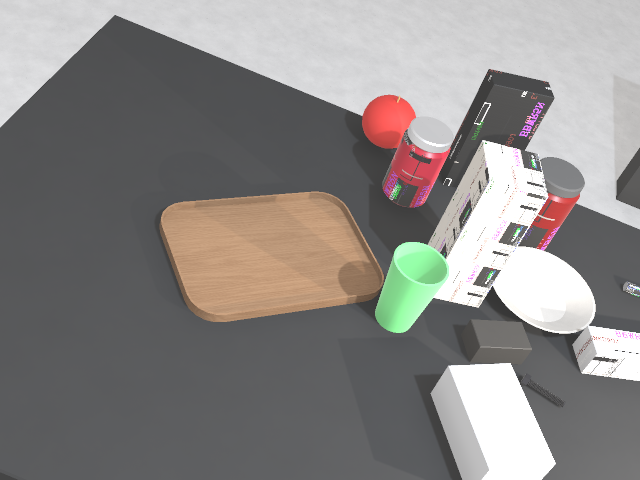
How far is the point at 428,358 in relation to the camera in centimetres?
98.2

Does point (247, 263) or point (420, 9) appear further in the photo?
point (420, 9)

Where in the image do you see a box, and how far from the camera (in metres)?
[490,424], 0.870 metres

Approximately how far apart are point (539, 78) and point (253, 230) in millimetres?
2295

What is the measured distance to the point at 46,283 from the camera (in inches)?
35.73

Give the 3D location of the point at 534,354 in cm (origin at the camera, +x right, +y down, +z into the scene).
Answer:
(25.8, 13.8, 103.2)

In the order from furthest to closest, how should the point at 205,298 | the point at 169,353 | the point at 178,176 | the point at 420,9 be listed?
the point at 420,9 > the point at 178,176 > the point at 205,298 > the point at 169,353

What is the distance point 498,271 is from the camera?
39.92 inches

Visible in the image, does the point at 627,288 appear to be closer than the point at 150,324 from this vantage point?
No

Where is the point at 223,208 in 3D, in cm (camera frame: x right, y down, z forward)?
(-11.9, -3.9, 105.5)

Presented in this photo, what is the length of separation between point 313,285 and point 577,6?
299.7 centimetres

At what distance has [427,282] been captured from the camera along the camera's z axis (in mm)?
985

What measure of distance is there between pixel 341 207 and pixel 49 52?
5.273 feet

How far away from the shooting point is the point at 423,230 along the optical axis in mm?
1134

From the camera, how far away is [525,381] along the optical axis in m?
0.99

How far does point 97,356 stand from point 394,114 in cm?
54.4

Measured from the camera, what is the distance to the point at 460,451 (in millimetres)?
884

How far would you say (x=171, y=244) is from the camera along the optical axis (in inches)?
38.99
